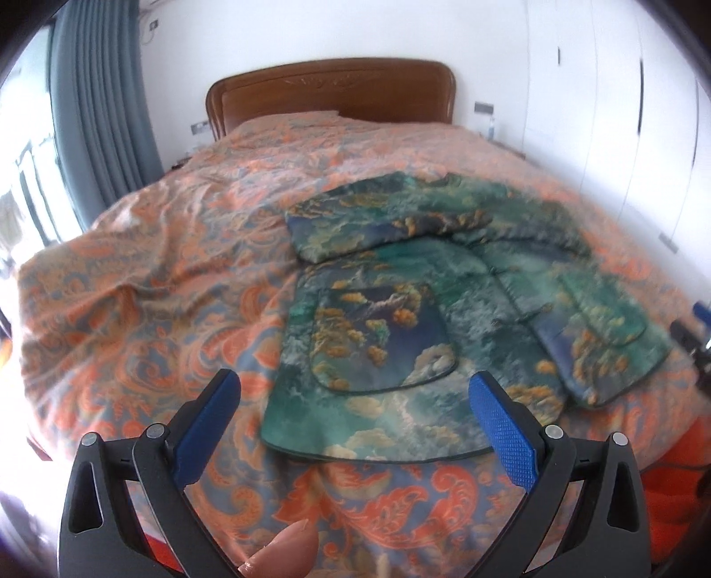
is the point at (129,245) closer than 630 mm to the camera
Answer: Yes
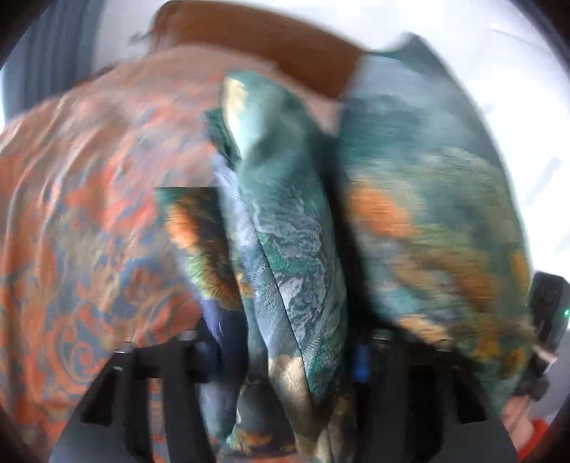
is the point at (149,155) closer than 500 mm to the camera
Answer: Yes
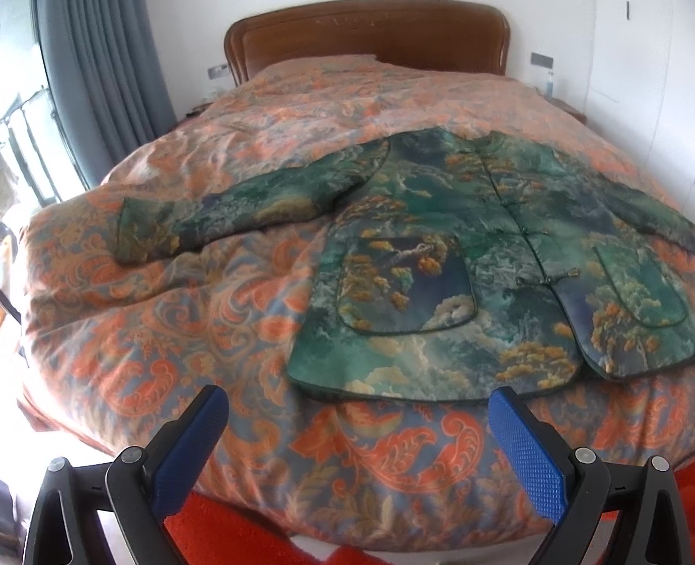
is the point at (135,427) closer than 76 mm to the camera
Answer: No
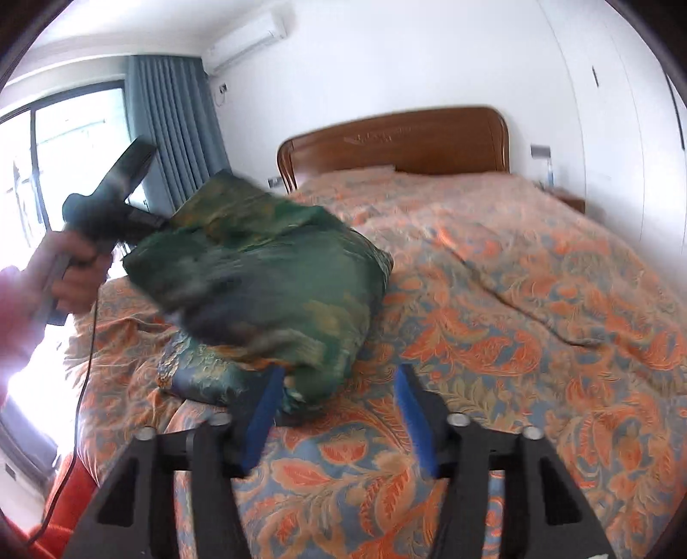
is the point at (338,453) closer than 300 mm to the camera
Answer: Yes
